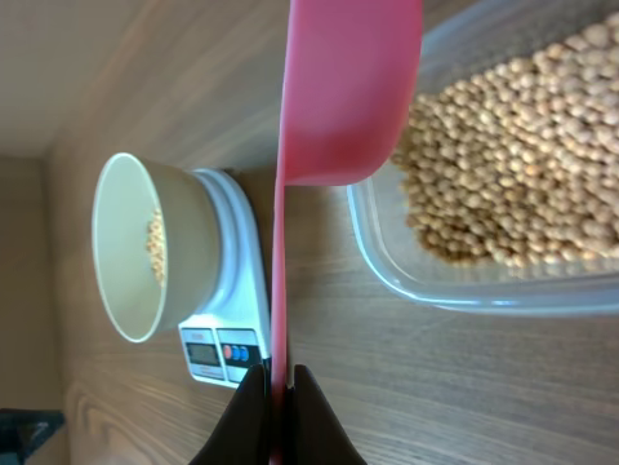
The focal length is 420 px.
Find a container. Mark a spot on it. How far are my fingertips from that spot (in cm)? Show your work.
Where the fingertips would meet: at (279, 385), depth ≈ 9.5 cm
Container: at (169, 299), depth ≈ 32.0 cm
Ahead = object depth - fingertip depth = 32.0 - 9.5 = 22.5 cm
Right of the fingertips ≈ -8.5 cm
Down from the fingertips ≈ 1.7 cm
Total distance = √(ahead² + right² + down²) = √(22.5² + (-8.5)² + 1.7²) = 24.1 cm
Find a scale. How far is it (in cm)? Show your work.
Location: (226, 330)
Opposite edges: (224, 172), (224, 385)
Span in the image = 385 - 172 = 213 px
Actual span ≈ 21.3 cm
Depth = focal length · actual span / span in the image = 420 · 21.3 / 213 = 42.0 cm
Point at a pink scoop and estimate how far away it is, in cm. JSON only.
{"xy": [355, 38], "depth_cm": 9.7}
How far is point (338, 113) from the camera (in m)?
0.102
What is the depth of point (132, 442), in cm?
67.0
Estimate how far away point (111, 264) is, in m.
0.438
